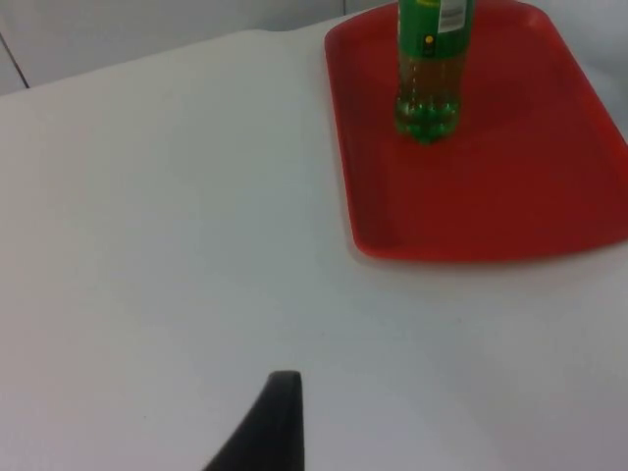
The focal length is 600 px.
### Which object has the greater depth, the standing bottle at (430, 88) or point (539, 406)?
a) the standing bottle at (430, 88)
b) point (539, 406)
a

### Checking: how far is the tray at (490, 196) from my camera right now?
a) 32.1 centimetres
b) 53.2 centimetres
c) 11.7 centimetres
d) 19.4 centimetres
b

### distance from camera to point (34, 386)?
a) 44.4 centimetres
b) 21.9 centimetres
a

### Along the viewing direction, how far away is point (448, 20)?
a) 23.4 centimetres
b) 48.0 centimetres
b

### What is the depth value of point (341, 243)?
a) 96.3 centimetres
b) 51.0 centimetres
b

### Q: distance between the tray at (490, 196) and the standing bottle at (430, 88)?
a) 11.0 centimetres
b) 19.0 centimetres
a

